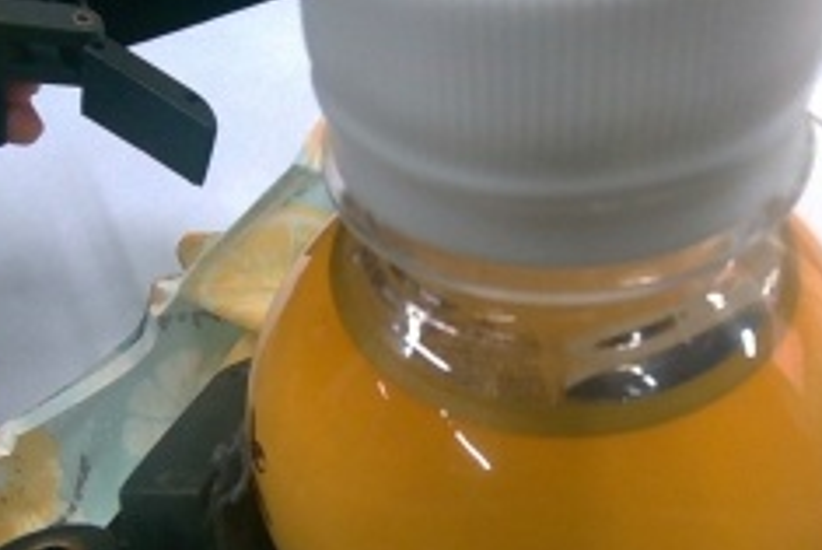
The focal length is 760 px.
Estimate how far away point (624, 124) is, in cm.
4.6
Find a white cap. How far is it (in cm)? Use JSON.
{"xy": [564, 78], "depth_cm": 4.4}
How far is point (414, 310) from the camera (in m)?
0.060
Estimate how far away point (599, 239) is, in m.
0.053
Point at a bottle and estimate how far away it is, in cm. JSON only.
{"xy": [568, 394], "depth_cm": 5.8}
